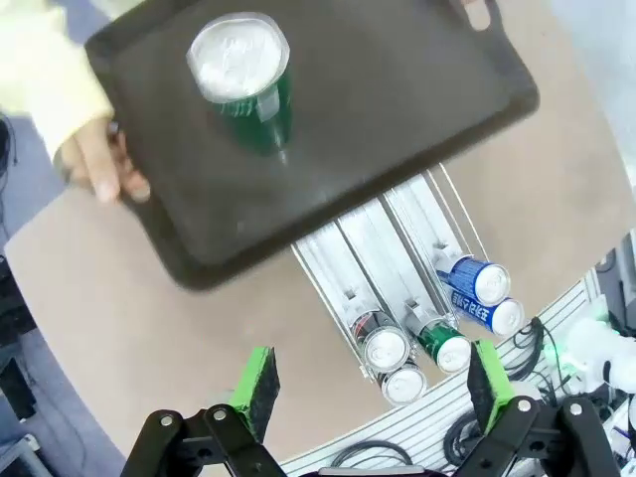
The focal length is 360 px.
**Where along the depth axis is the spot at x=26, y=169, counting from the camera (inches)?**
About 51.2 inches.

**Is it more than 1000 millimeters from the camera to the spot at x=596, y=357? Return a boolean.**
false

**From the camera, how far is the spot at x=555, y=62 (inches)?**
About 20.6 inches.

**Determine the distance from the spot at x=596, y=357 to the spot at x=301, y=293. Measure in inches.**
The distance is about 27.3 inches.

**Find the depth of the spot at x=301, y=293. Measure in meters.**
That's 0.534 meters.

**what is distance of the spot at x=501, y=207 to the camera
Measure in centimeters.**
That's 54.1 centimeters.

